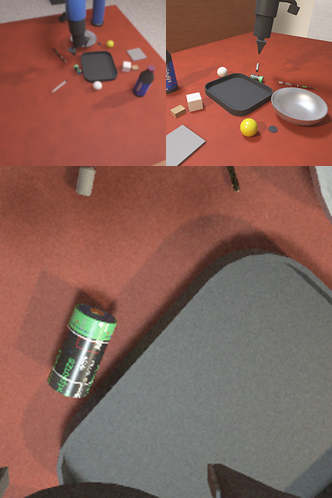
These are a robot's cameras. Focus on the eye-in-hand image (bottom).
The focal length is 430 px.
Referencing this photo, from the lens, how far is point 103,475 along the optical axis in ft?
0.969

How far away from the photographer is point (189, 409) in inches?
11.31

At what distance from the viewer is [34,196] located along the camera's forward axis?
0.774 feet

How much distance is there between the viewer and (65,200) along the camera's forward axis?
23.9 centimetres

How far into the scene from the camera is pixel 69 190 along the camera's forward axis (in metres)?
0.237

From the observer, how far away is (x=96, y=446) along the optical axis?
28.7cm

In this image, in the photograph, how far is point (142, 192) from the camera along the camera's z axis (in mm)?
243

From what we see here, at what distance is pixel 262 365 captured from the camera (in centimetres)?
28.4

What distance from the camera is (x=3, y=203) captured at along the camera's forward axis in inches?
9.24
